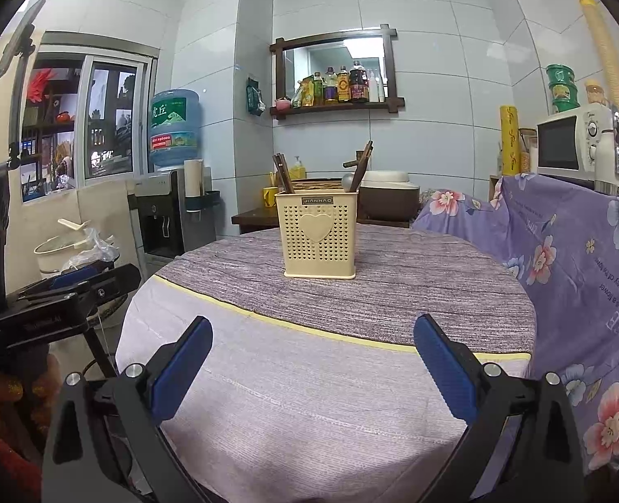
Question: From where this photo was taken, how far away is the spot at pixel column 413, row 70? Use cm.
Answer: about 104.2 cm

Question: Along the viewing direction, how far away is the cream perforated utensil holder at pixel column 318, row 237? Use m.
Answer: about 0.436 m

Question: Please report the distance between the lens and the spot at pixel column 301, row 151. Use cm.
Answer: about 141.5 cm

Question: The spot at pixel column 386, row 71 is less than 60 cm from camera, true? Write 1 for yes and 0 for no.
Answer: 0

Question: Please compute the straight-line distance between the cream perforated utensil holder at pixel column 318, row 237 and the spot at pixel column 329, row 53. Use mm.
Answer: about 1371 mm

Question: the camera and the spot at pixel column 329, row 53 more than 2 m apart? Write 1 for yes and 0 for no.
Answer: 0

